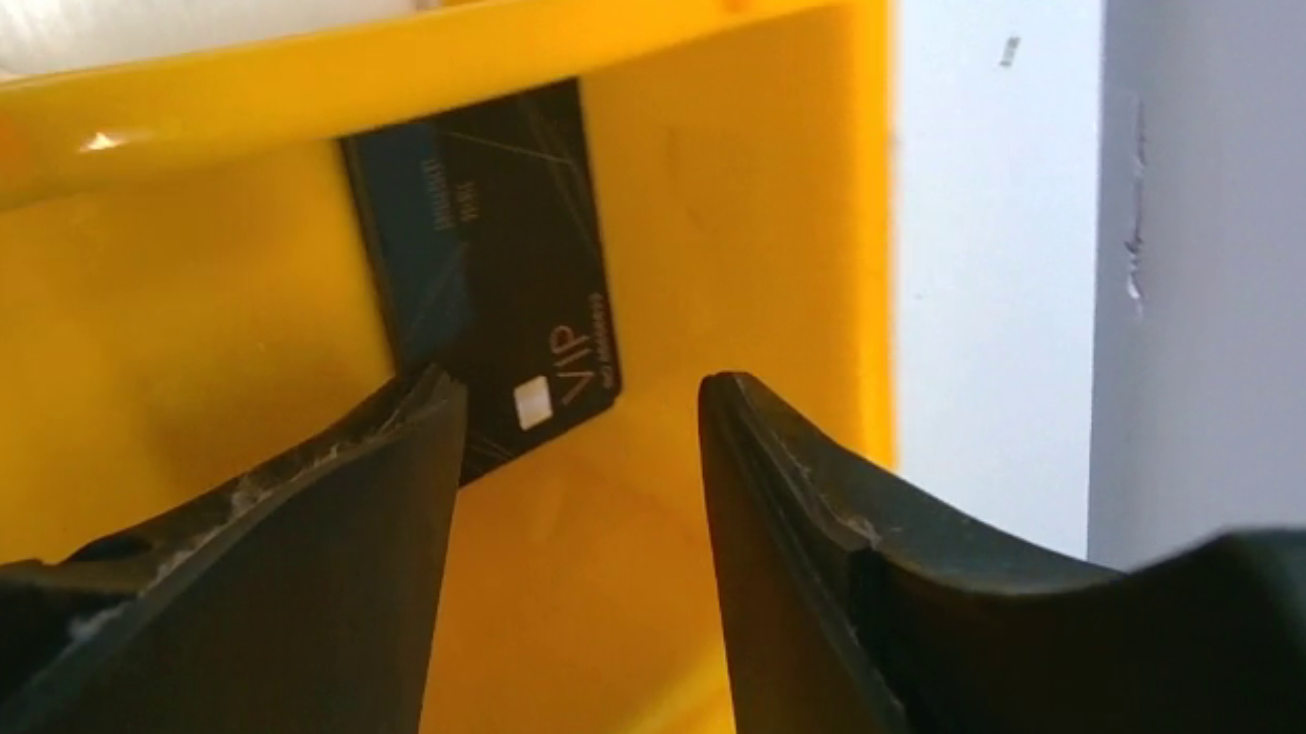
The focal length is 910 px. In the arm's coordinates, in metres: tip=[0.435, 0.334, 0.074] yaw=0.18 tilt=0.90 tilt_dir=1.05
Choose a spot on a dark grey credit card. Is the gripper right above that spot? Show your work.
Dark grey credit card: at (474, 192)
Going straight down, the gripper lands at: (431, 316)
Gap right in the image ≈ 0.009 m
Gap up in the image ≈ 0.025 m
Image right, in the arm's axes = (cos(yaw), sin(yaw)) = (cos(0.18), sin(0.18)) = (0.984, 0.179)
Image up, in the arm's axes = (-sin(yaw), cos(yaw)) = (-0.179, 0.984)
Move = gap right × image right + gap up × image up = 0.009 × (0.984, 0.179) + 0.025 × (-0.179, 0.984) = (0.004, 0.026) m
Goal = tip + move = (0.435, 0.334) + (0.004, 0.026) = (0.439, 0.360) m
Length of the move = √(0.004² + 0.026²) = 0.026 m
Lined up (within 0.02 m)? 0.026 ≥ 0.02, so no
